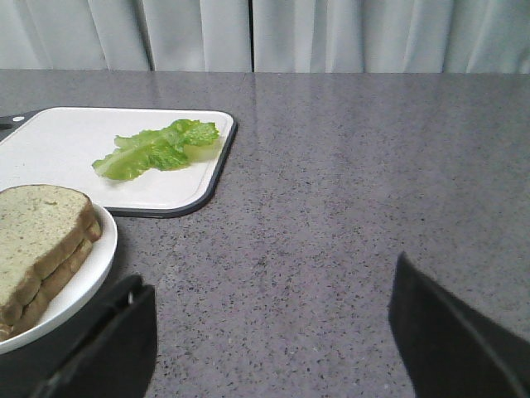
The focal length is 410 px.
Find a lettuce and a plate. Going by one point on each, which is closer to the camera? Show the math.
Lettuce: at (141, 152), depth ≈ 48.4 cm
Plate: at (84, 285), depth ≈ 33.8 cm
Depths: 33.8 < 48.4
Answer: plate
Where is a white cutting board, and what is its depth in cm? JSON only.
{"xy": [54, 148], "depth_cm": 53.1}
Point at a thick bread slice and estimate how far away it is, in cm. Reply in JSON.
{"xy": [46, 220], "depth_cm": 35.3}
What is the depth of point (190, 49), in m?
0.76
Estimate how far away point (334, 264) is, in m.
0.36
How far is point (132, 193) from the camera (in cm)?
44.4
